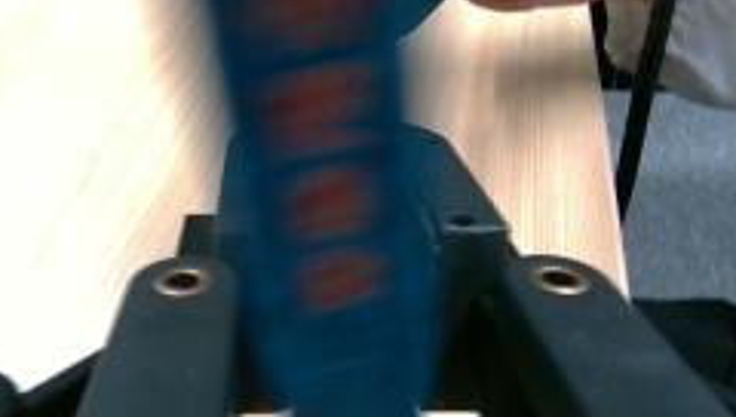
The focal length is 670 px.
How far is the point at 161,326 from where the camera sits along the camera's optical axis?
68 mm

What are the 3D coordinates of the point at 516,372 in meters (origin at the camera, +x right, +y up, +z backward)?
(0.016, -0.018, -0.076)

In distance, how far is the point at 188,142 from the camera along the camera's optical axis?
12.89 inches

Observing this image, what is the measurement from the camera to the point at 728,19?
0.337 meters

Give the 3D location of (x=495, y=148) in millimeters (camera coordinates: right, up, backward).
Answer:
(60, 29, -333)

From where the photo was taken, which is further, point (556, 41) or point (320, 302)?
point (556, 41)

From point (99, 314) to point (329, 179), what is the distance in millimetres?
209

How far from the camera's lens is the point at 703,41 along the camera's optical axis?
1.134 feet

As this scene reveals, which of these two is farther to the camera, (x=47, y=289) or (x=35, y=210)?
(x=35, y=210)

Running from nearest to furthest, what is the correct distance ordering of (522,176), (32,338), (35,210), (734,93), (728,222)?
(32,338)
(35,210)
(522,176)
(734,93)
(728,222)

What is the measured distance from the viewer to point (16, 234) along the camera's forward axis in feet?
0.887

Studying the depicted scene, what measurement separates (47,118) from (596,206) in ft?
0.904

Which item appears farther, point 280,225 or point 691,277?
point 691,277

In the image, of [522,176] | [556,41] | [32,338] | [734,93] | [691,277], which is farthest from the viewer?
[691,277]

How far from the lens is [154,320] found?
0.226 ft

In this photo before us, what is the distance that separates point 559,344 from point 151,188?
0.259 meters

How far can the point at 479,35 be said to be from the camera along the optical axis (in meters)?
0.423

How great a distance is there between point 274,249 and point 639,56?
33.5 centimetres

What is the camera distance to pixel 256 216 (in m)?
0.062

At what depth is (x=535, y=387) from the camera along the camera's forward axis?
7.0 centimetres

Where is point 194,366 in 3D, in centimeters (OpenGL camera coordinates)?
(-1.7, -1.5, -6.2)

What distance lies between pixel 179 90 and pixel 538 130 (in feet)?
0.632

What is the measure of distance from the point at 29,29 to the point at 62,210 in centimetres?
19.7
